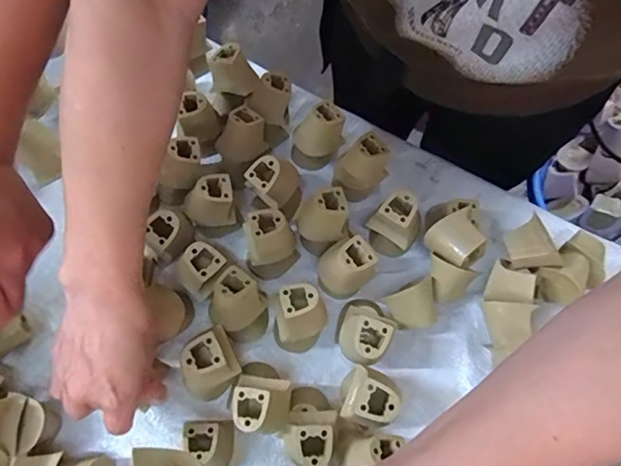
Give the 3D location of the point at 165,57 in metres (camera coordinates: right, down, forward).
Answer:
(-0.084, -0.102, 0.280)

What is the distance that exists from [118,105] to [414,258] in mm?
312

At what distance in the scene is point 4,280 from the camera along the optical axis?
31.5 cm

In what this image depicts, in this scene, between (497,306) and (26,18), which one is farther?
(497,306)

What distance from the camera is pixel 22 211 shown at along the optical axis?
0.331 metres

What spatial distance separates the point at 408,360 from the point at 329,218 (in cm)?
15.0

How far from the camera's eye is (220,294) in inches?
15.60

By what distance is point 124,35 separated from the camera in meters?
0.260

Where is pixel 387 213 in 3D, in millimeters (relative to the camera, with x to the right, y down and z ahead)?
(67, -17, 427)

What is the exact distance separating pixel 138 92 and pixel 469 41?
0.206 metres

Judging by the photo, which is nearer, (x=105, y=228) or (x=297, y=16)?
(x=105, y=228)

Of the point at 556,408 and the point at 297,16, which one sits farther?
the point at 297,16

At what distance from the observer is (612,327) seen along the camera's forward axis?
0.248m

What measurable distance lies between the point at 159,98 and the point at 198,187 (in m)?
0.144

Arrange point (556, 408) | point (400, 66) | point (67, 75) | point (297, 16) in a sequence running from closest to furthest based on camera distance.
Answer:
point (556, 408)
point (67, 75)
point (400, 66)
point (297, 16)

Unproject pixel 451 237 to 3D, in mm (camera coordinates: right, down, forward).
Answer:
(122, 4, 425)

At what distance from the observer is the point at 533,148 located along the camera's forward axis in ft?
1.898

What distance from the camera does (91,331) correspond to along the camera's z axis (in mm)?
316

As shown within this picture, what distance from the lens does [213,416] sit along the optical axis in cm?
42.8

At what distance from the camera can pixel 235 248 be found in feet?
1.591

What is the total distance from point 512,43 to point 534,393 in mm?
196

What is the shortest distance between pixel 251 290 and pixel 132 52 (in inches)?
8.12

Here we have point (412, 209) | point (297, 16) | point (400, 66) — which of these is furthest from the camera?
point (297, 16)
